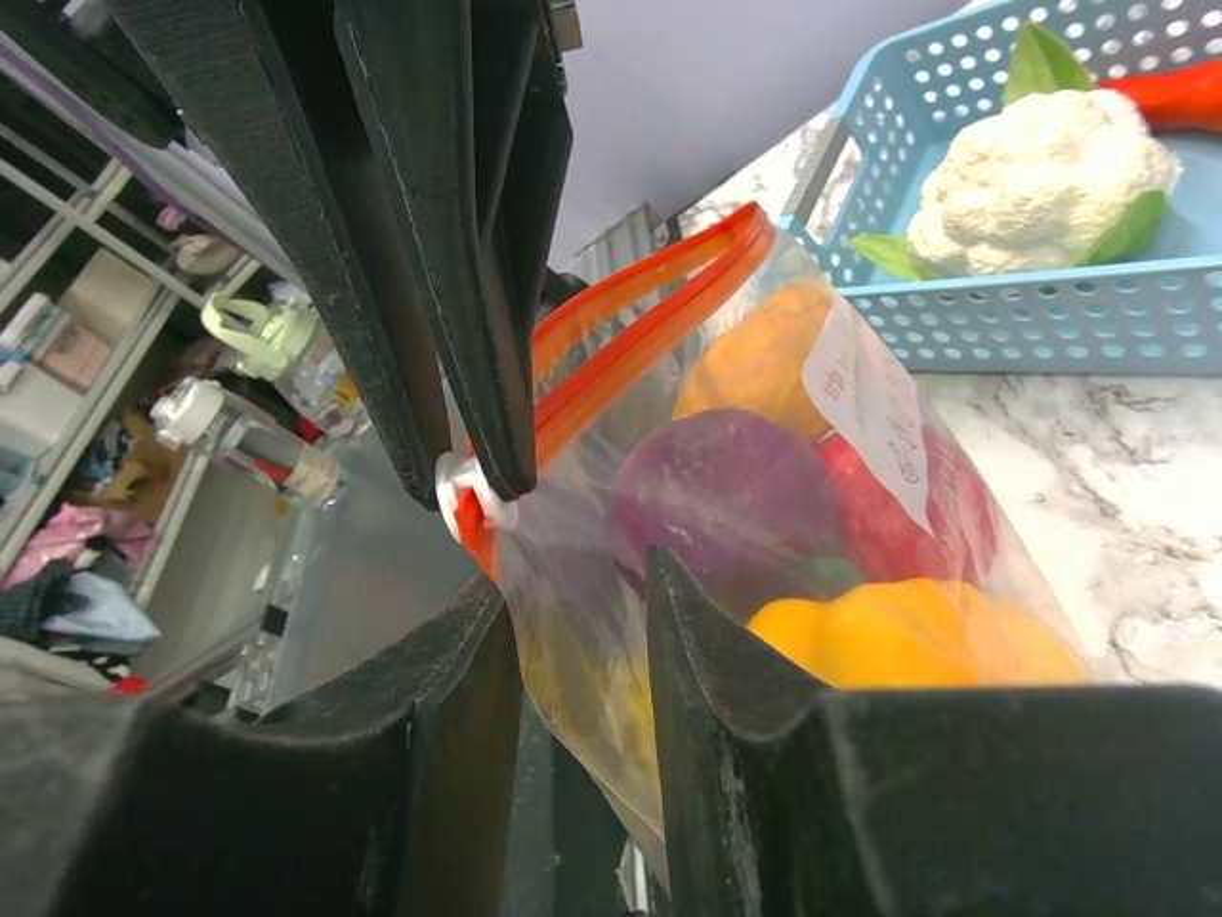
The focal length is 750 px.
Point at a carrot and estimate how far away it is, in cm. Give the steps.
Pixel: (1177, 100)
Edge pixels: (1161, 73), (1161, 130)
Size in the image = 130 − 73 = 57 px
Actual size ≈ 2.8 cm
Depth = focal length × actual size ÷ size in the image = 750 × 2.8 ÷ 57 = 36.8 cm
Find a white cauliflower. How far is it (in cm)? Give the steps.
Pixel: (1033, 180)
Edge pixels: (979, 121), (1083, 256)
Size in the image = √((1083 − 979)² + (256 − 121)²) = 170 px
Actual size ≈ 8.4 cm
Depth = focal length × actual size ÷ size in the image = 750 × 8.4 ÷ 170 = 37.1 cm
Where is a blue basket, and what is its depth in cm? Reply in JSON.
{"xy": [1142, 316], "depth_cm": 30.6}
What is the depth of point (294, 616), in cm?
78.5
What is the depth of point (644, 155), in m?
0.721
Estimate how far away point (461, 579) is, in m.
0.618
